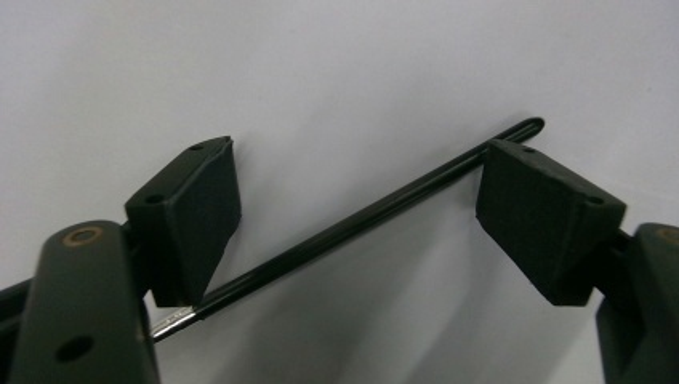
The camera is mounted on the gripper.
Camera distance of the spot at (117, 216) (m)?
0.099 m

How far away from the viewer does the spot at (308, 101) sit (m)?
0.101 m

What's the distance from my viewpoint to the spot at (258, 303) (m)?
0.102 m

